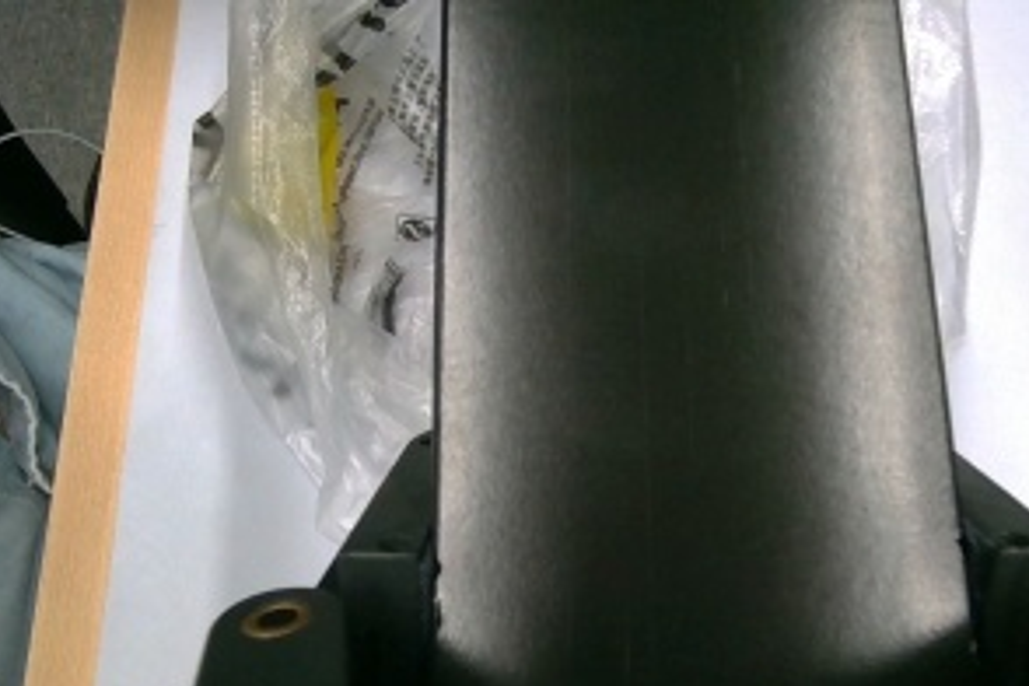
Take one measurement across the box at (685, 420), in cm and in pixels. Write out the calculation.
Physical size ~ 5.1 cm
Edges: (439, 420), (946, 420)
Size in pixels = 946 - 439 = 507 px
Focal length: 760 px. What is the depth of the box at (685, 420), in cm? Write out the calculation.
Depth = focal length * physical size / size in pixels = 760 * 5.1 / 507 = 7.6 cm
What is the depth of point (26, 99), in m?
1.025
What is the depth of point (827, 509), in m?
0.074
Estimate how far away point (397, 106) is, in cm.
29.0
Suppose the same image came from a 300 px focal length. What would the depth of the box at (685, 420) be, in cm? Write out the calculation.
Depth = focal length * physical size / size in pixels = 300 * 5.1 / 507 = 3.0 cm
